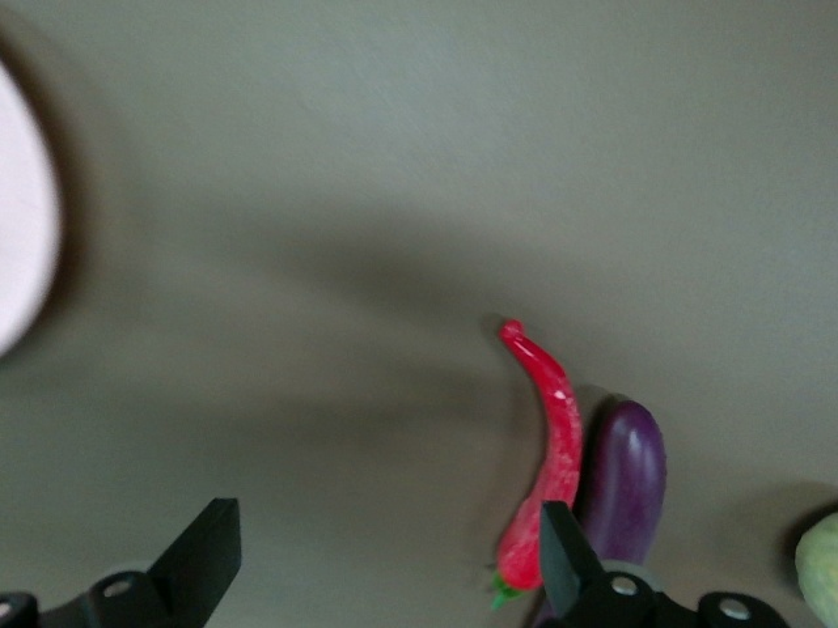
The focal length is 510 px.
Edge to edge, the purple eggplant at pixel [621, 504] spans 1.6 inches.
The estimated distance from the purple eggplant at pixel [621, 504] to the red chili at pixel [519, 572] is 2.8 inches.
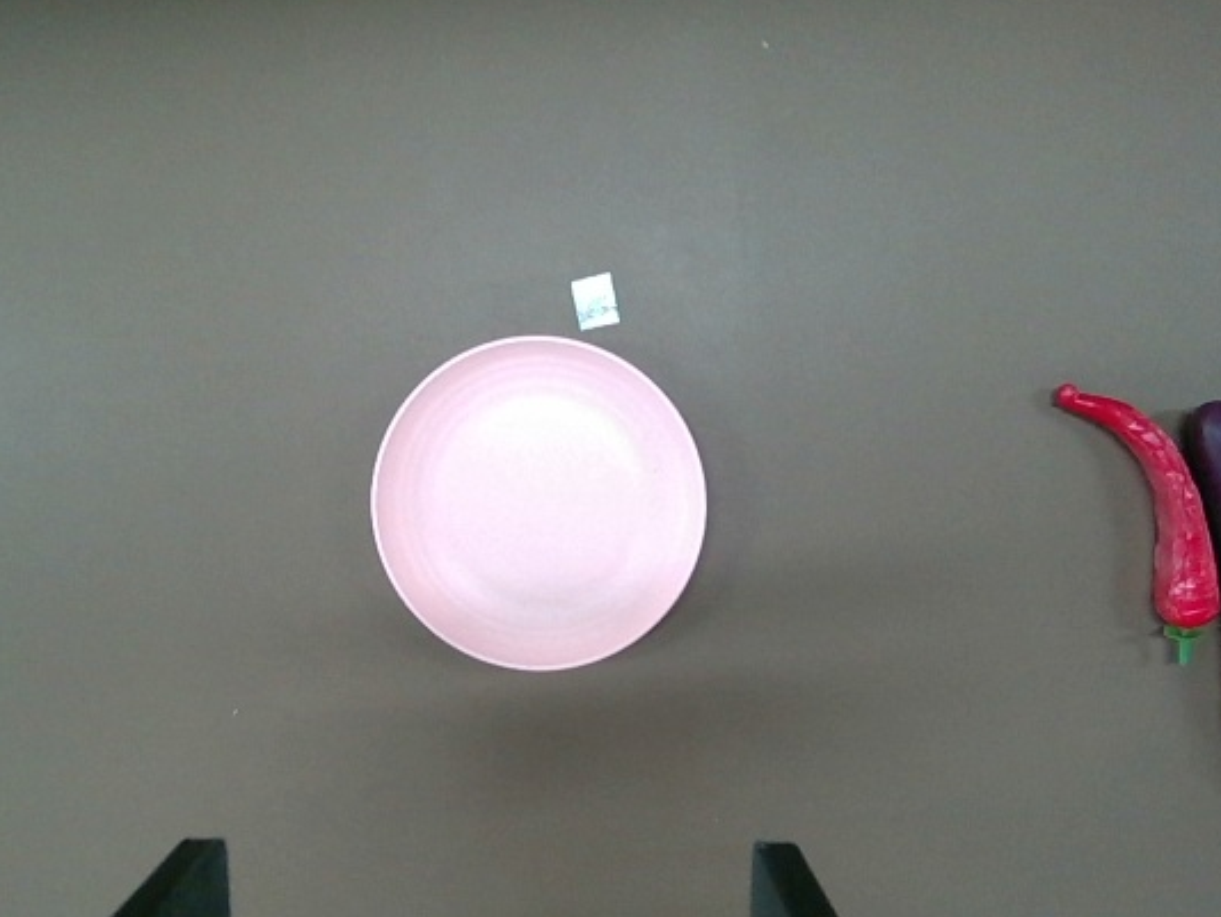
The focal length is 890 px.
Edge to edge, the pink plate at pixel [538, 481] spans 7.7 inches.
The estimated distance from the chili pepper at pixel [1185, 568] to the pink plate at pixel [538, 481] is 14.7 inches.
